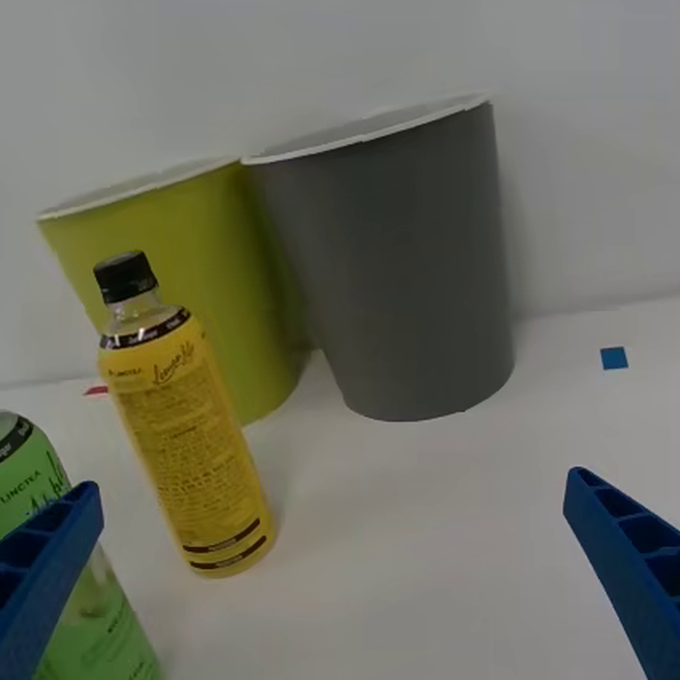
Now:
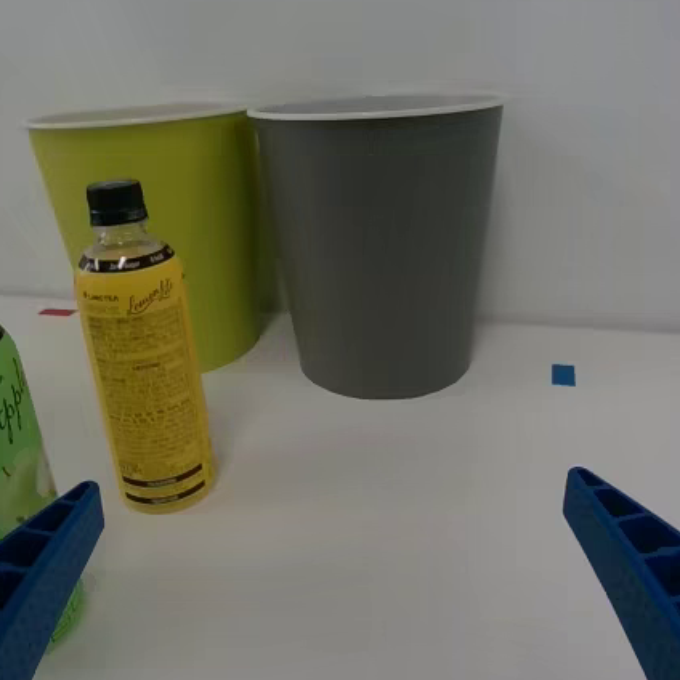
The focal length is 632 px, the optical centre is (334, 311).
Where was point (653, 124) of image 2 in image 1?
[651, 86]
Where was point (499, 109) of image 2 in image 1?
[487, 106]
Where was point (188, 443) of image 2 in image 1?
[240, 501]
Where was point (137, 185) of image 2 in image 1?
[141, 255]
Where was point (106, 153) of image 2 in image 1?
[113, 229]
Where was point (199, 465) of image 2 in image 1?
[257, 521]
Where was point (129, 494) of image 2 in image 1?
[192, 563]
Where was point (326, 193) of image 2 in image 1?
[331, 224]
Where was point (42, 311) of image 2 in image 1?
[87, 392]
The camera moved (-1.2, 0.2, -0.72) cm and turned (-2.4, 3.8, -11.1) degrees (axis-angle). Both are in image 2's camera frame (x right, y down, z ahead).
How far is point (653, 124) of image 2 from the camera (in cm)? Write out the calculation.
Same point in image 1: (651, 86)
Lens distortion: small
Corrected for the turn = (651, 86) rotated by (2.4, -3.8, 11.1) degrees = (643, 124)
Parallax in x = 643 - 653 = -10 px
Pixels from centre = 643 - 334 = 309 px
Depth = (focal length * move right - pixels from centre * move ahead) / parallax = (632 * (-1.2) - 309 * (-0.72)) / (-10) = (-758.4 - (-222.48)) / (-10) = -535.92 / (-10) = 53.6 cm
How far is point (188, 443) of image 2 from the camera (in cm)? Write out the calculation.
Same point in image 1: (240, 501)
Lens distortion: small
Corrected for the turn = (240, 501) rotated by (2.4, -3.8, 11.1) degrees = (166, 449)
Parallax in x = 166 - 188 = -22 px
Pixels from centre = 166 - 334 = -168 px
Depth = (focal length * move right - pixels from centre * move ahead) / parallax = (632 * (-1.2) - (-168) * (-0.72)) / (-22) = (-758.4 - 120.96) / (-22) = -879.36 / (-22) = 40.0 cm
